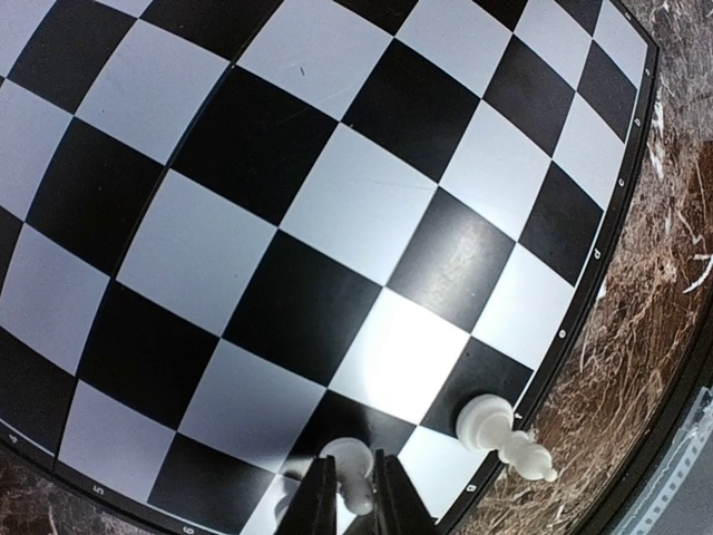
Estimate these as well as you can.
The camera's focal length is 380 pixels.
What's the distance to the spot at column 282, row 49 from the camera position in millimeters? about 88mm
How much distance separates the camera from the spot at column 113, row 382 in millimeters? about 87mm
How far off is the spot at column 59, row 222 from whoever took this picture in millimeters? about 80mm
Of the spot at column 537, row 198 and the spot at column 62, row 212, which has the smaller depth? the spot at column 62, row 212
